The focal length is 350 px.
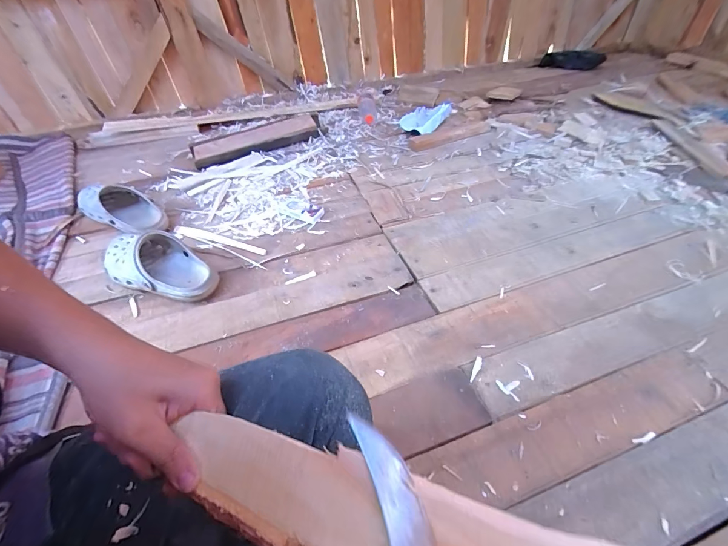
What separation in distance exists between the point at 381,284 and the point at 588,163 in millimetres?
714

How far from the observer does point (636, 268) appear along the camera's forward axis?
66.9 centimetres

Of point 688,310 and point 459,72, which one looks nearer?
point 688,310

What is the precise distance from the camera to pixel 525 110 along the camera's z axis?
122.6 centimetres

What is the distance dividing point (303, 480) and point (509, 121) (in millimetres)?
1244

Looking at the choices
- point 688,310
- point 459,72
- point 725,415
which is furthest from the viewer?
point 459,72

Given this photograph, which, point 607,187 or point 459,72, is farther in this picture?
point 459,72

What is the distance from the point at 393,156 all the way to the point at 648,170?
66.9 cm

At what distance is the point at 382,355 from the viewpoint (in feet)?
1.876

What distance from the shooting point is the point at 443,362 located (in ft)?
1.799

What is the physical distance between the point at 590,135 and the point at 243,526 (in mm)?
1234

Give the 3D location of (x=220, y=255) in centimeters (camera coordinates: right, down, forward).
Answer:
(-31.2, -3.8, 76.2)

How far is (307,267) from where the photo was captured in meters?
0.730

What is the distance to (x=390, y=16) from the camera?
1.266 metres

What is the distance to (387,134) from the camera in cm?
115.9

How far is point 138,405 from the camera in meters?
0.226

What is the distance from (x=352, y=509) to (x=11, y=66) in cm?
161.0

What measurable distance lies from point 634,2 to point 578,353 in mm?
1911

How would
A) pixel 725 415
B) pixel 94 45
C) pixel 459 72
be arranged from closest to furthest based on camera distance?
pixel 725 415 < pixel 94 45 < pixel 459 72

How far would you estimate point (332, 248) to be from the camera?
30.29 inches

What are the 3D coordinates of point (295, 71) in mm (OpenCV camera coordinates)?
(-270, -790, 1372)

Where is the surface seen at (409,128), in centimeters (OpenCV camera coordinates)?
(15.1, -47.8, 115.2)
